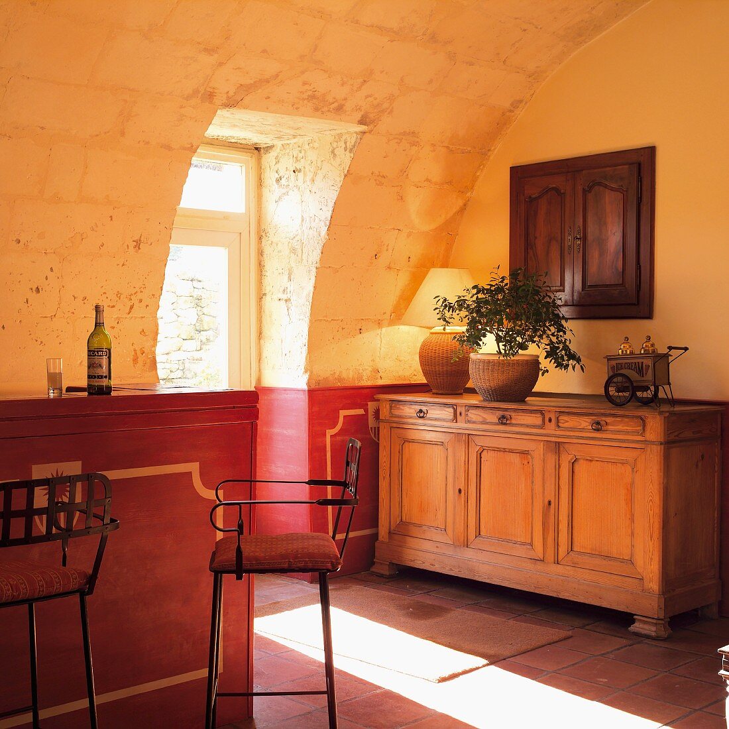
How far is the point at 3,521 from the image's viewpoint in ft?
8.41

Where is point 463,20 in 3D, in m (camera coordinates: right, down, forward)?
(0.49, -1.72, 4.72)

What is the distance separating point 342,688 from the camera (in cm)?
382

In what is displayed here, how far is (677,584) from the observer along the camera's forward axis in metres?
4.49

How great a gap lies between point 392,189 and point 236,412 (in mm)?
2509

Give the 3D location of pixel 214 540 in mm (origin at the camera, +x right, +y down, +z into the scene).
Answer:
(-539, 631, 3389)

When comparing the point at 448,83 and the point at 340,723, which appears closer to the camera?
the point at 340,723

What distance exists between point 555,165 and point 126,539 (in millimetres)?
3491

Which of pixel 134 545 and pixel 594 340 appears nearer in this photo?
pixel 134 545

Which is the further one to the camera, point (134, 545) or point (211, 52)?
point (211, 52)

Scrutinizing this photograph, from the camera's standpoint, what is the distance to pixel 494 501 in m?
5.07

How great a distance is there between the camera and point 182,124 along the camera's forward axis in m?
4.50

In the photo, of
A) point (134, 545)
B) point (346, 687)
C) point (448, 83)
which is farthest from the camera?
point (448, 83)

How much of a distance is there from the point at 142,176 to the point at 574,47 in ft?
8.49

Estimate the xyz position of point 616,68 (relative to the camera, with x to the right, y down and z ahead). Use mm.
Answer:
(1397, -1644, 5246)

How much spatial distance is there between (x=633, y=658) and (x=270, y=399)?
2.64 m

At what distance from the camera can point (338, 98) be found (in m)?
4.88

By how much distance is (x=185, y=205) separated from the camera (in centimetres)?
553

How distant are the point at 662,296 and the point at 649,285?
9cm

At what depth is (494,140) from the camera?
5816 millimetres

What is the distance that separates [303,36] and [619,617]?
325 centimetres

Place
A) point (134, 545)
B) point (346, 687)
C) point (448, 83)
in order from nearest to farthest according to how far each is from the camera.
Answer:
1. point (134, 545)
2. point (346, 687)
3. point (448, 83)

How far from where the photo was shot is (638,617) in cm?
449
